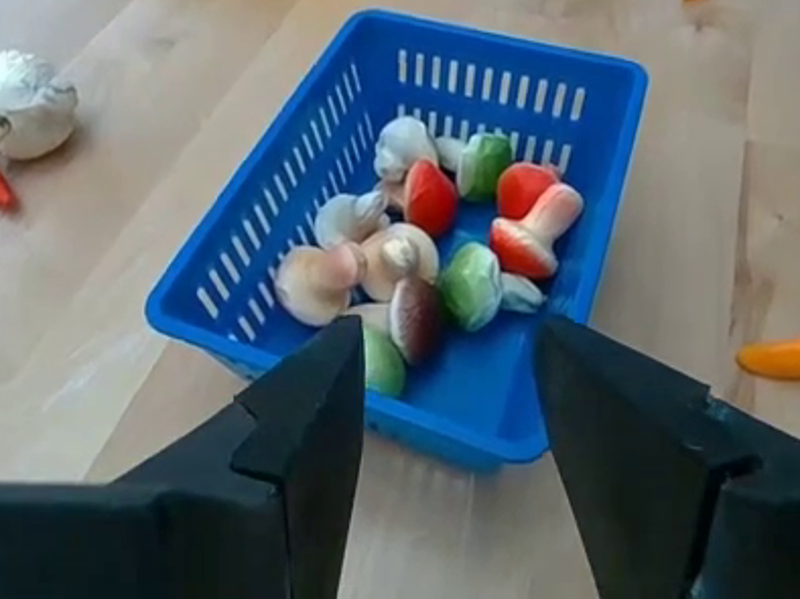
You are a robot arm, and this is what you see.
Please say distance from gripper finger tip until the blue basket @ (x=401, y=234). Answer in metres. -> 0.124 meters.
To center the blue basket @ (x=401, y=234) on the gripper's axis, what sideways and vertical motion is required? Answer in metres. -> Left by 0.005 meters and down by 0.022 meters.
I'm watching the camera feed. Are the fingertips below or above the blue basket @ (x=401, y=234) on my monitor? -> Below.
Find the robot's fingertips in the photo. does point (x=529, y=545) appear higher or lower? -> Lower.
